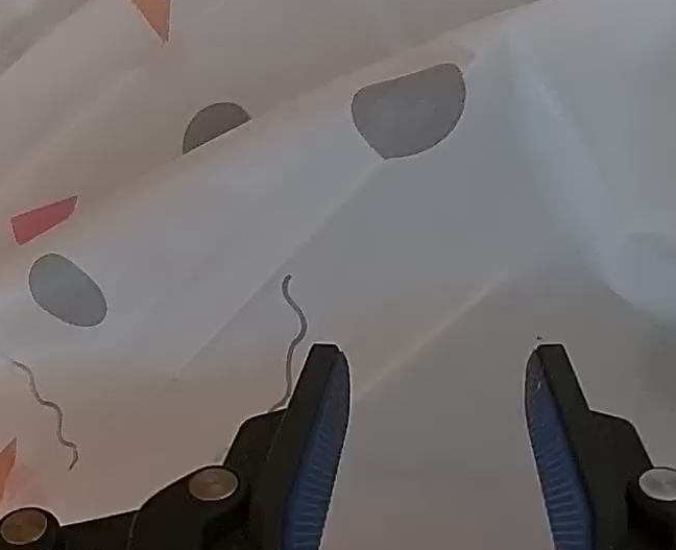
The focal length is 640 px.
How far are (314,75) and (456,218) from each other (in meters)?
0.101

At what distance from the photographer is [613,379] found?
0.542 ft

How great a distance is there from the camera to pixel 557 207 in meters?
0.162

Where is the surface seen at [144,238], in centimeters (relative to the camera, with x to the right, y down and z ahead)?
(-6.1, -1.0, 19.6)

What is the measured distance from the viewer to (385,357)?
0.189m

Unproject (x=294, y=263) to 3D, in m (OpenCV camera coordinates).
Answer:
(-0.013, -0.003, 0.191)

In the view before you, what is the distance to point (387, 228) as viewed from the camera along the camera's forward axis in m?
0.179

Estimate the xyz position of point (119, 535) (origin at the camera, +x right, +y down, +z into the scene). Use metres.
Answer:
(-0.031, 0.036, 0.080)

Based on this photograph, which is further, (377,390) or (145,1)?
(145,1)

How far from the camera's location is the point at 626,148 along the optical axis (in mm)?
143

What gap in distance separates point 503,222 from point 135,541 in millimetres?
131

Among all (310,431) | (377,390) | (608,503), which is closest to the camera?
(608,503)

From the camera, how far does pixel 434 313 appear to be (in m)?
0.187

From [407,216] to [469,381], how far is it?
0.050 m

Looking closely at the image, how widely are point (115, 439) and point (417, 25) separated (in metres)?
0.191

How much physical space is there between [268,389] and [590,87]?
130 millimetres

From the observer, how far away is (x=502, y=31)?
148 mm

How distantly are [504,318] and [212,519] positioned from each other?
0.405 ft

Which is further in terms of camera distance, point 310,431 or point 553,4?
point 553,4

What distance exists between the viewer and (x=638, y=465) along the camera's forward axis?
0.266 ft

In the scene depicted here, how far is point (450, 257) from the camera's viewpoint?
181 mm

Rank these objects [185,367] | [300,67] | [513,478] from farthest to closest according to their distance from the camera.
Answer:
[300,67] > [185,367] > [513,478]

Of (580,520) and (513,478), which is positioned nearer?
(580,520)
